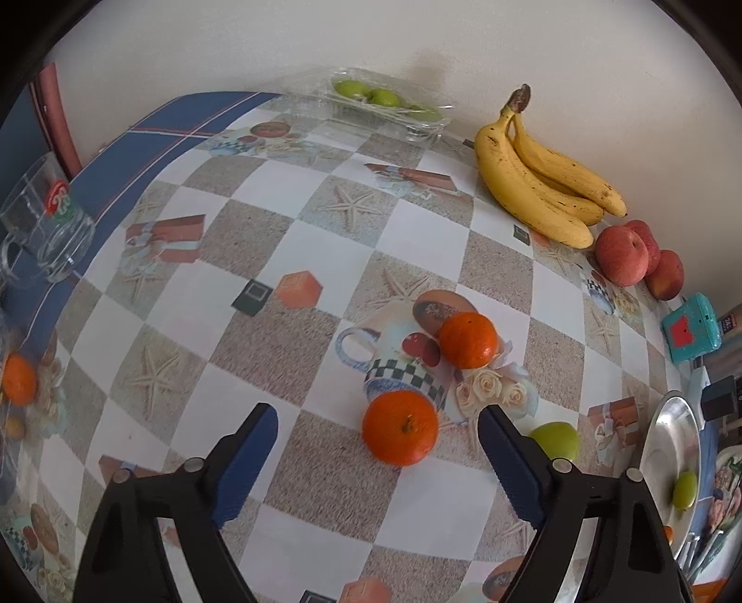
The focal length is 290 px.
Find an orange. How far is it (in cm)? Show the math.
Position in the image: (400, 421)
Edge pixels: (361, 428), (438, 428)
Size in the image = 438 - 361 = 77 px
True size ~ 3.8 cm
Distance from the camera = focal length * true size / size in the image = 290 * 3.8 / 77 = 14.3 cm
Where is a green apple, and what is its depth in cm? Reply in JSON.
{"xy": [382, 97], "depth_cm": 27.0}
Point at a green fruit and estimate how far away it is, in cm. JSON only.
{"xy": [557, 438], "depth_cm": 13.8}
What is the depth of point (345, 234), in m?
0.208
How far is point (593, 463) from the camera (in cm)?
16.5
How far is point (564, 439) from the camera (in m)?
0.137
